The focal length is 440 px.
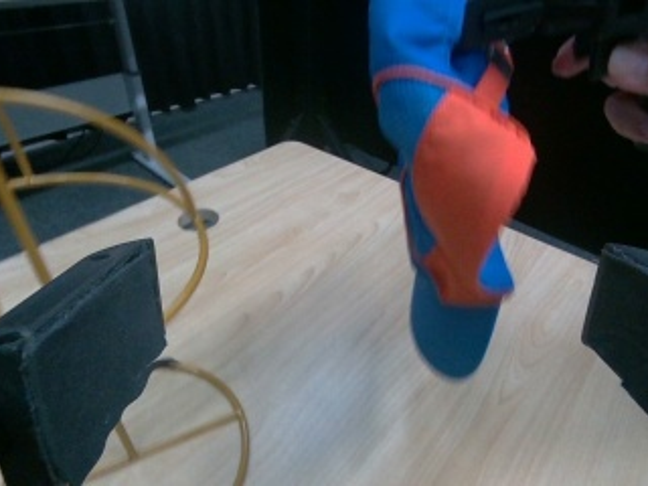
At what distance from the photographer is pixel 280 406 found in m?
0.34

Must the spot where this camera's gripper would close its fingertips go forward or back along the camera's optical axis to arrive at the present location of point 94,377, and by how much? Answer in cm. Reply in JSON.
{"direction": "back", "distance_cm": 4.5}

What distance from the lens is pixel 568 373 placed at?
1.224 ft

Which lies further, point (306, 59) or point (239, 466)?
point (306, 59)

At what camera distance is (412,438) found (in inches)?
12.77

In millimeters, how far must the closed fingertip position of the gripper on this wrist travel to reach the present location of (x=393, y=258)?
388

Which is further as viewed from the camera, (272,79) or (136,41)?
(136,41)

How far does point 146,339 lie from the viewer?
0.08 m

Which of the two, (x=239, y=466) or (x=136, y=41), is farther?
(x=136, y=41)

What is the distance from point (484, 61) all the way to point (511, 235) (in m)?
0.37

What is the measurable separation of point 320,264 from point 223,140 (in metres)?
1.81

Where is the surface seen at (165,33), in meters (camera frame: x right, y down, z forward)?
(-0.783, -1.034, 2.172)

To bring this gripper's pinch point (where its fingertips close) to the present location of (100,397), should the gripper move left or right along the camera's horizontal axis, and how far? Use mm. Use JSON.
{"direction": "left", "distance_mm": 47}

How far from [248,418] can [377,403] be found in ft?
0.33

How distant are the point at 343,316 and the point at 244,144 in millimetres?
1835

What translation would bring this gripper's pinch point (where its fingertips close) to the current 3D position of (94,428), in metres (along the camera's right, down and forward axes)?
(-0.047, 0.021, -0.045)

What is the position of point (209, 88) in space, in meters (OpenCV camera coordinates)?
(-0.649, -0.881, 2.507)

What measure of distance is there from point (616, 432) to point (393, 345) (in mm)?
182

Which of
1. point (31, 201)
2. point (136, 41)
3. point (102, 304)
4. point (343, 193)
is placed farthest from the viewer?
point (136, 41)

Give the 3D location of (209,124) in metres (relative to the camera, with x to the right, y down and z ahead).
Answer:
(-0.599, -0.621, 2.314)

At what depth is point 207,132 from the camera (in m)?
2.23

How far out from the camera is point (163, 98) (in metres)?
2.33

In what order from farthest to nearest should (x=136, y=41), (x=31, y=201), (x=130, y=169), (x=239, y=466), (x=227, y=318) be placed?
(x=136, y=41) > (x=130, y=169) > (x=31, y=201) > (x=227, y=318) > (x=239, y=466)

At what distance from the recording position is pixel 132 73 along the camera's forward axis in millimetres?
1679

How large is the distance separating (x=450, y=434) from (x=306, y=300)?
181mm

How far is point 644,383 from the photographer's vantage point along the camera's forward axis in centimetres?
7.7

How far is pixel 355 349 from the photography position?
39.0cm
